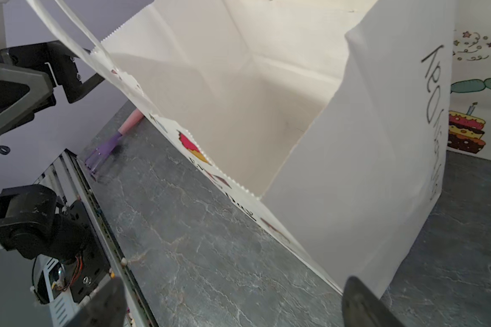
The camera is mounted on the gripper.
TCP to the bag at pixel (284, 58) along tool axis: 22.5 centimeters
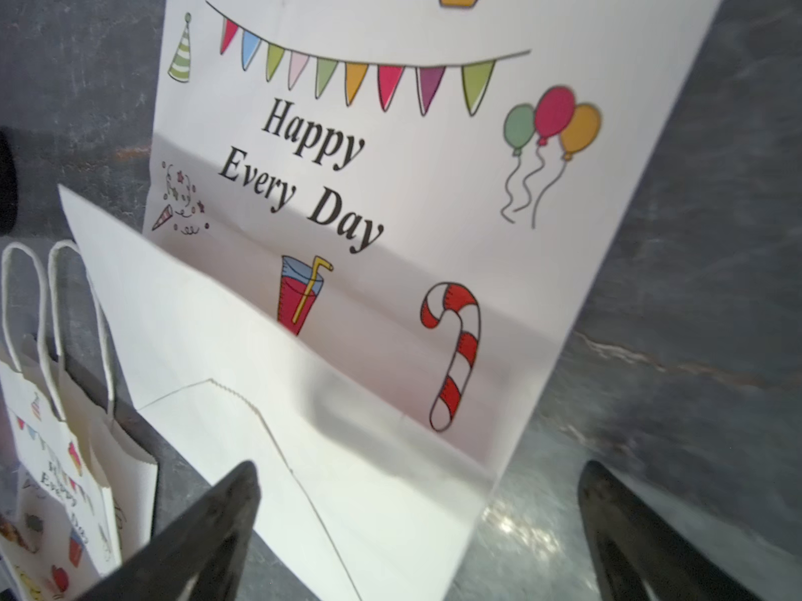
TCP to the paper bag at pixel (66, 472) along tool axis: 10.4 centimeters
